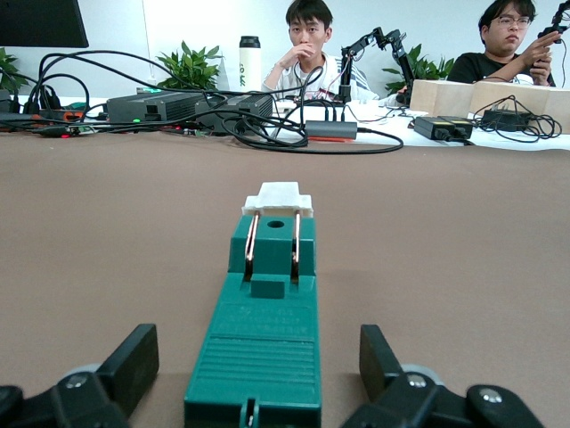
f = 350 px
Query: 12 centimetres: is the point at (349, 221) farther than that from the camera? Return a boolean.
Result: true
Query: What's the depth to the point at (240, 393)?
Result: That's 10.8 centimetres.
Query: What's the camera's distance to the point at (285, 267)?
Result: 16.4 centimetres.
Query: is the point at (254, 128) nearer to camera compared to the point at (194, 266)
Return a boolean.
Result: false
